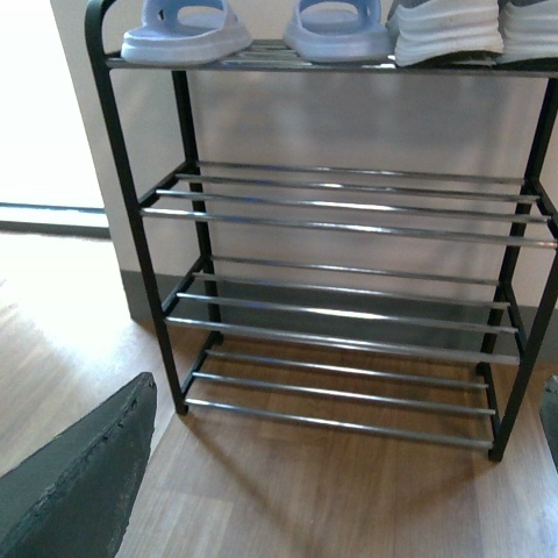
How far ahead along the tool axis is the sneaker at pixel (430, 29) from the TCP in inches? 13.8
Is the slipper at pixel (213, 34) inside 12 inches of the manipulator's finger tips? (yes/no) No
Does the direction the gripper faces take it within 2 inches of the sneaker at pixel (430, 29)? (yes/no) No
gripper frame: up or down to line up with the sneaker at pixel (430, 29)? up
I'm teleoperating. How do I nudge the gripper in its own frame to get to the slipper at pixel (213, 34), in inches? 4.0 left, 2.2 up and 16.6 forward
